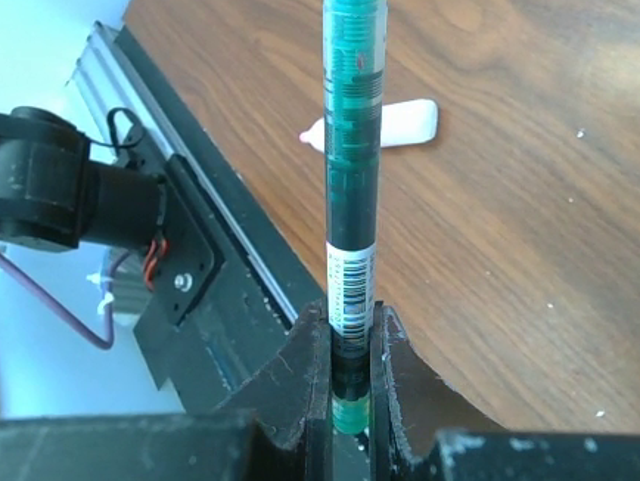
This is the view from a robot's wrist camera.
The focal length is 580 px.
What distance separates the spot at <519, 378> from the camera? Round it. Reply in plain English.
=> That's 26 cm.
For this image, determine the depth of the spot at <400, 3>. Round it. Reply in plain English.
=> About 35 cm.
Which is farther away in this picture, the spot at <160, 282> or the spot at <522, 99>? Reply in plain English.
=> It would be the spot at <160, 282>.
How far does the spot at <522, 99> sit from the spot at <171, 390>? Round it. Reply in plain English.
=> I get 32 cm.
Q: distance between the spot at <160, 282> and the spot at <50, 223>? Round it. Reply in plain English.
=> The distance is about 10 cm.
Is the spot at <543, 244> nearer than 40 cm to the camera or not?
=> yes
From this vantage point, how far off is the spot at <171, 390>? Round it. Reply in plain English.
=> Depth: 44 cm.
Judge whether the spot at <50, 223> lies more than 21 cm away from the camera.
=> yes
